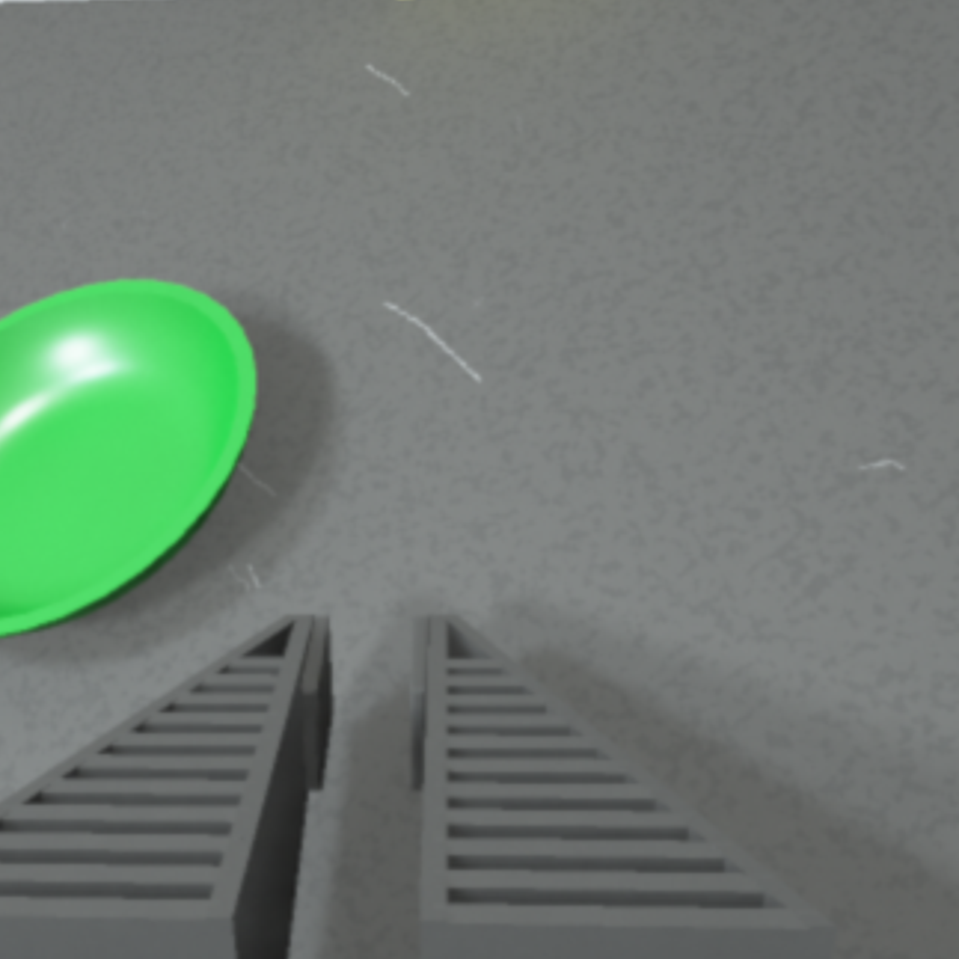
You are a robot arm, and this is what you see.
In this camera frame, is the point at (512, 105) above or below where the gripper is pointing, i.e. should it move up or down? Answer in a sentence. In the camera picture, the jaws need to travel toward the point at (512, 105) by going up.
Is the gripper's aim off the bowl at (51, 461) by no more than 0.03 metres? No.
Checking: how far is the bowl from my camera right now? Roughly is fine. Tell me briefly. From the lens, the bowl is about 0.24 metres away.
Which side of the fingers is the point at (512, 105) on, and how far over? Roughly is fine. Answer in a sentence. The TCP must translate sideways to align with the point at (512, 105), by 0.02 metres right.
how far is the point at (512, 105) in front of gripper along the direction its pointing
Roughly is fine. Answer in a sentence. Only counting the approach direction, the point at (512, 105) is forward of the fingertip plane by 0.13 metres.
